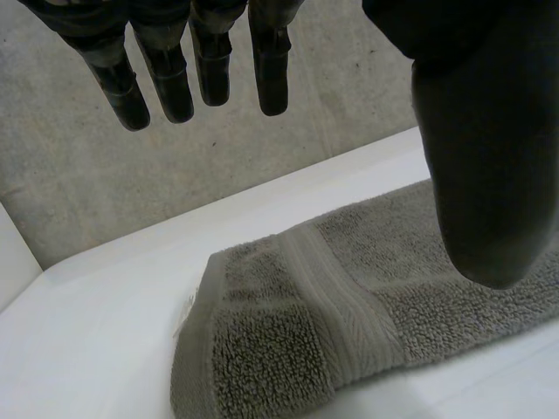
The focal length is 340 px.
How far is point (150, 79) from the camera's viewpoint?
1.874ft

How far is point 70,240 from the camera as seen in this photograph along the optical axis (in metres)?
0.60

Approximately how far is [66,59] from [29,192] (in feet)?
0.74

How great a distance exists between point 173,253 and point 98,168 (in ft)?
0.86

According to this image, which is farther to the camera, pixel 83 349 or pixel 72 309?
pixel 72 309

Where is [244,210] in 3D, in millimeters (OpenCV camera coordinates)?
(-55, -2, 520)

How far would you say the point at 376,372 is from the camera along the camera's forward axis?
0.557ft

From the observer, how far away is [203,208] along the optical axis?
0.63 m

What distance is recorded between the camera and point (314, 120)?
2.169ft

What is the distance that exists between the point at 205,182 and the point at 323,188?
9.64 inches

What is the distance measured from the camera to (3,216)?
54.6cm

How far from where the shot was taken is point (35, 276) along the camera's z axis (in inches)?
21.95

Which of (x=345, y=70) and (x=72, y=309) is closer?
(x=72, y=309)

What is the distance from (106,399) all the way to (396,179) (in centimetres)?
37.0

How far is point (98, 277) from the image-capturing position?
449 mm

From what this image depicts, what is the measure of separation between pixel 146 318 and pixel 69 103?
1.425 ft

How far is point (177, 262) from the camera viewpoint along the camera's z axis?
404 mm

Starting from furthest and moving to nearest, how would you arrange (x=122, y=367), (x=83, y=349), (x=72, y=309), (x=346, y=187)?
1. (x=346, y=187)
2. (x=72, y=309)
3. (x=83, y=349)
4. (x=122, y=367)

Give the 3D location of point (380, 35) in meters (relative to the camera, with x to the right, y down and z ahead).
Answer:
(0.192, -0.341, 0.654)

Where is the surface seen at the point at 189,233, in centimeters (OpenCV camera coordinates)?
(-13.4, 3.1, 50.4)

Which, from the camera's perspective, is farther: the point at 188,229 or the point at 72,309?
the point at 188,229

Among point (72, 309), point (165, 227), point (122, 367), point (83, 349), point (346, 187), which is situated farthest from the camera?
point (165, 227)

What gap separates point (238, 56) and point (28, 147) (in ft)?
1.25
